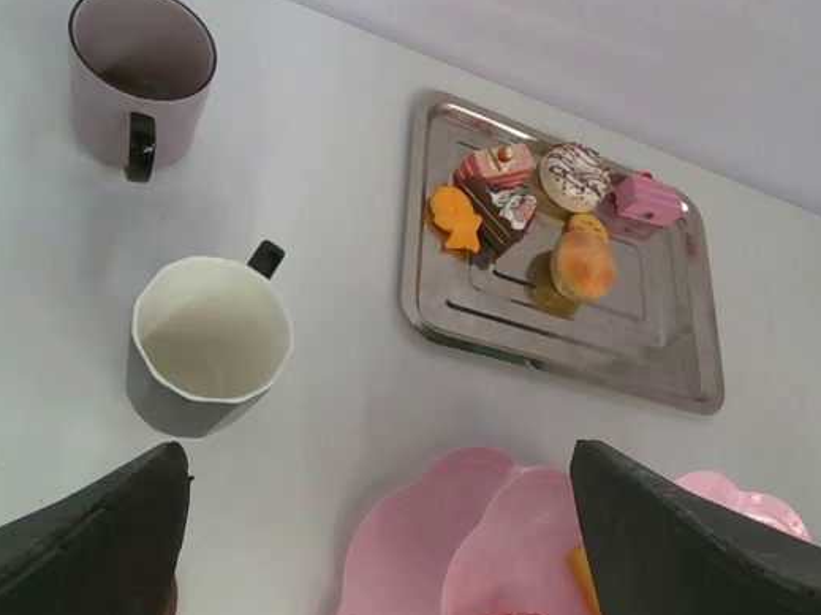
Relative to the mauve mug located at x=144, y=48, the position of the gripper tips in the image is lower.
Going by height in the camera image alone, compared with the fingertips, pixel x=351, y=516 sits lower.
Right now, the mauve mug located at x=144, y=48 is 17 inches from the gripper tips.
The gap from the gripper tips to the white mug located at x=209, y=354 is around 12 inches.
